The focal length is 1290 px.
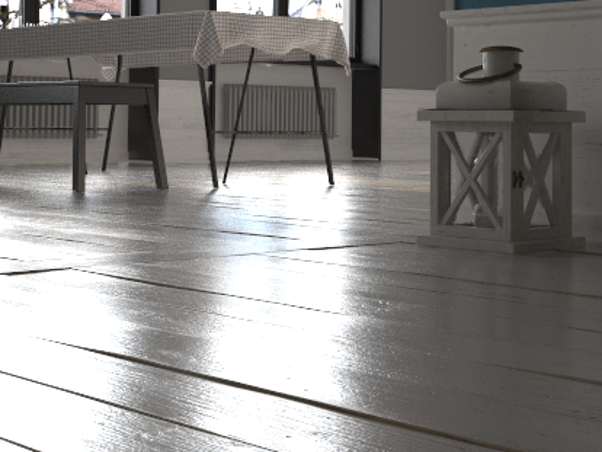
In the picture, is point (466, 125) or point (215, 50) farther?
point (215, 50)

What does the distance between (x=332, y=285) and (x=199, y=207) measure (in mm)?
2137

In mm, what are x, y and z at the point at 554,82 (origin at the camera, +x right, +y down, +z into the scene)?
(636, -360, 3211)

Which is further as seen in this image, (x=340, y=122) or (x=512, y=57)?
(x=340, y=122)

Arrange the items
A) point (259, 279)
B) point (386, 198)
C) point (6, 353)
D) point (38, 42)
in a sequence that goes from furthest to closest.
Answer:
point (38, 42), point (386, 198), point (259, 279), point (6, 353)

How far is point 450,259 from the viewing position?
9.18 ft

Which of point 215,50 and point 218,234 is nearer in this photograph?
point 218,234

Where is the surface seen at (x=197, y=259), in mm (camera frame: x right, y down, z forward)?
(-218, 68, 2730)

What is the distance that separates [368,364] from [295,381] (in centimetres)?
16

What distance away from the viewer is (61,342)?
5.57 ft

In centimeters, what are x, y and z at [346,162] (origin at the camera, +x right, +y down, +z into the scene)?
(36, -50, 1010)

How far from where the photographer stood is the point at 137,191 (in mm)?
5404

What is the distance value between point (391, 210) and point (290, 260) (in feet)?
5.52

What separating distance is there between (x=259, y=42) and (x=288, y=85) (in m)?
4.58

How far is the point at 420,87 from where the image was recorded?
11029mm

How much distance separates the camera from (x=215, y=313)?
6.46ft

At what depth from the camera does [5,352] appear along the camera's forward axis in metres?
1.62

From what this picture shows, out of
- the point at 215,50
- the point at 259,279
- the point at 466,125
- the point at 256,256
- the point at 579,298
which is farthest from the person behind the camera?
the point at 215,50

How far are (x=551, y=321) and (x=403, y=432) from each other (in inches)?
29.2

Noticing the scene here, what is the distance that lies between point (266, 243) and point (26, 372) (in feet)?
5.34

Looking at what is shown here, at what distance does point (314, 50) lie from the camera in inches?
240

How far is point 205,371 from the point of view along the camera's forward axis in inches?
59.0

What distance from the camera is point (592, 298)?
2.20 meters
